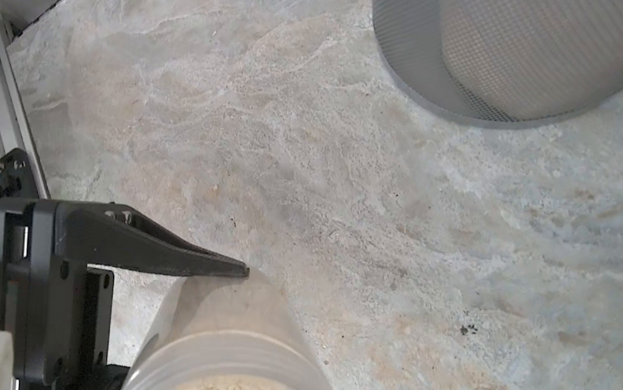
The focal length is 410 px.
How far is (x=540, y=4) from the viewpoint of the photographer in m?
0.241

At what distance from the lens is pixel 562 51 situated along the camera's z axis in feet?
0.921

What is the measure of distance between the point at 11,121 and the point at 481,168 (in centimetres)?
52.9

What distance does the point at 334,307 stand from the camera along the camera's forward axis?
0.366 meters

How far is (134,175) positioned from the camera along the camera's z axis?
430 mm

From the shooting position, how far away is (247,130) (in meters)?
0.420

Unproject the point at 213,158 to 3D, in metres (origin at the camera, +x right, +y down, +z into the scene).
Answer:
(-0.104, -0.034, 0.419)

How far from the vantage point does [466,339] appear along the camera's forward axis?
348mm

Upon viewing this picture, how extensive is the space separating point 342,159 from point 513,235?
0.478ft

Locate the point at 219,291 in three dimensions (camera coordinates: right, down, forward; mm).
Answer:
(-38, 37, 160)

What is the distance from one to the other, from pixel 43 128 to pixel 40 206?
40.2 cm

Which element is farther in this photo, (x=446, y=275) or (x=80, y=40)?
(x=80, y=40)

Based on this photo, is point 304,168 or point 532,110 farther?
point 304,168

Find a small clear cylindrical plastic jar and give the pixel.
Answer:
[237, 338]

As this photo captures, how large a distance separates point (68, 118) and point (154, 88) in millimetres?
121

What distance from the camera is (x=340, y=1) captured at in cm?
43.6

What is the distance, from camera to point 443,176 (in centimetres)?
38.1

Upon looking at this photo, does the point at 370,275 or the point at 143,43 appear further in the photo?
the point at 143,43
